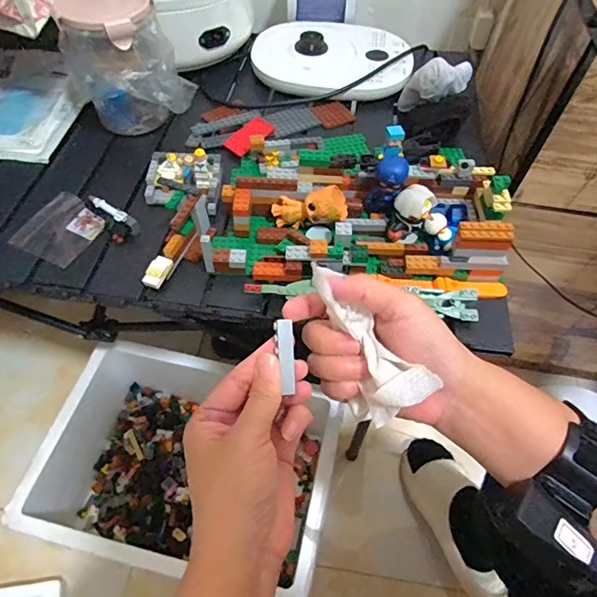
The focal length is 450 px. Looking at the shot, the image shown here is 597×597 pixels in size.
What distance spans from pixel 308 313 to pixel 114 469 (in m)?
0.63

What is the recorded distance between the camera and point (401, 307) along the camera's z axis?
0.28 m

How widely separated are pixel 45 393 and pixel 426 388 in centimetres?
86.2

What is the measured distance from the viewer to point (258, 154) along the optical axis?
538 mm

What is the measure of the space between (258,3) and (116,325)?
1.942 feet

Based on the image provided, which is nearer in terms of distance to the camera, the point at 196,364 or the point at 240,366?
the point at 240,366

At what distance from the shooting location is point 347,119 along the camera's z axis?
0.62 meters

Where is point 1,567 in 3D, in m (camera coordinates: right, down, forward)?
(-0.486, 0.439, 0.728)

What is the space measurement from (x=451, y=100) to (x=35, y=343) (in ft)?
3.05

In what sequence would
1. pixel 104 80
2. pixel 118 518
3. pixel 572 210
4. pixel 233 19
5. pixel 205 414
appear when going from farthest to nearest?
pixel 118 518 > pixel 233 19 > pixel 572 210 > pixel 104 80 > pixel 205 414

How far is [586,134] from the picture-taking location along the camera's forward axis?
48.3cm

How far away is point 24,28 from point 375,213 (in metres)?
0.43

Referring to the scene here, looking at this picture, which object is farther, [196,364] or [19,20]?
[196,364]

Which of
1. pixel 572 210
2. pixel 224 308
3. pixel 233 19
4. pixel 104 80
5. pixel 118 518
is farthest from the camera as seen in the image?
pixel 118 518

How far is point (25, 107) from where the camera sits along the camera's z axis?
57.9cm

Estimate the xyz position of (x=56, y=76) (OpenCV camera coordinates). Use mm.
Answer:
(-337, -310, 622)

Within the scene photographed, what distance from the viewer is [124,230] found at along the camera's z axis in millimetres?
469

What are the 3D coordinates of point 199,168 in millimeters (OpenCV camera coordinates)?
(-109, -142, 489)

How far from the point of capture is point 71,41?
48.0cm

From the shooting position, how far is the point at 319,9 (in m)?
0.70

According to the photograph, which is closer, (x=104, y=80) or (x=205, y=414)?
(x=205, y=414)

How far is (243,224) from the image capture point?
1.532 ft

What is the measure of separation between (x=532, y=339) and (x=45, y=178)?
0.82 meters
